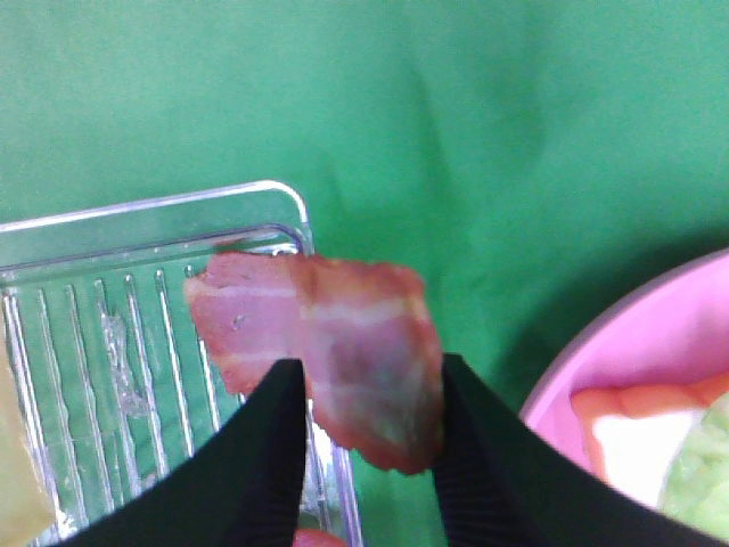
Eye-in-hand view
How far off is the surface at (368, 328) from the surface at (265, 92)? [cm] 11 cm.
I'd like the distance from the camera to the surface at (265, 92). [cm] 20 cm.
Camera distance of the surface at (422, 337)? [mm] 107 mm.
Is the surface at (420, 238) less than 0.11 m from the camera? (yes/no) No.
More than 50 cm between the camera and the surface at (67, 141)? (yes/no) No.
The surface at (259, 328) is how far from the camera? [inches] 5 in.
